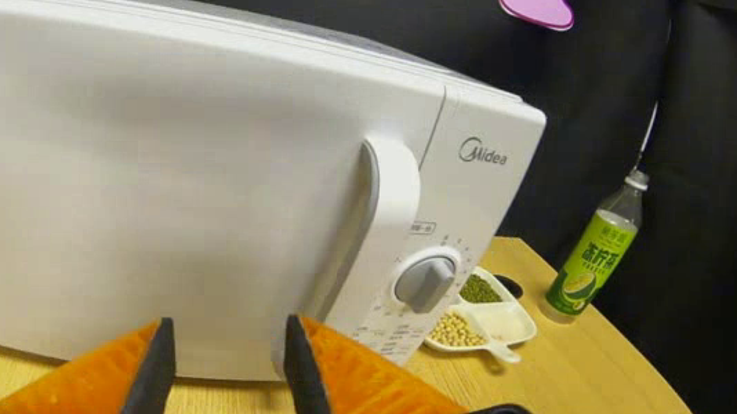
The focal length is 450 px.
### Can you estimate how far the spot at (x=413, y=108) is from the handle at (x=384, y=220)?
~5.4 centimetres

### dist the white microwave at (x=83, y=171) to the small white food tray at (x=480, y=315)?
~38.7 centimetres

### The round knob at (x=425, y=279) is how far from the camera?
~23.5 centimetres

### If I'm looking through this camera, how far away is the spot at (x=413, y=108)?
~18.2 centimetres

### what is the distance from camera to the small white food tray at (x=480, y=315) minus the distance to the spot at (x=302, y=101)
~26.5 centimetres

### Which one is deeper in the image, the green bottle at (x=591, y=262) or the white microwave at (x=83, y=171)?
the green bottle

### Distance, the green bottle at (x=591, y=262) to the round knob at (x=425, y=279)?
~29.3 centimetres

